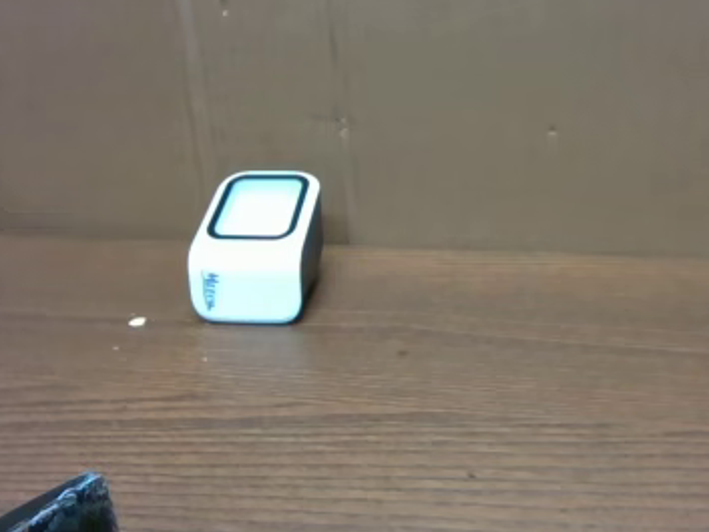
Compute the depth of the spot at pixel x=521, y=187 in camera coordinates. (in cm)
Around 60 cm.
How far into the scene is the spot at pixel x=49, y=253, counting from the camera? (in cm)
The camera is 70 cm from the spot at pixel x=49, y=253.
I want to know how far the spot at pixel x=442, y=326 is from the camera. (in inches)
Close to 20 in.
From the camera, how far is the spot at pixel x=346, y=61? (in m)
Maybe 0.59 m.
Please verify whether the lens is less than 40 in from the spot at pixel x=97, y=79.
yes
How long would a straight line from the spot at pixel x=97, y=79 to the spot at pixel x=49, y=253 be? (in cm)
Roughly 18 cm.
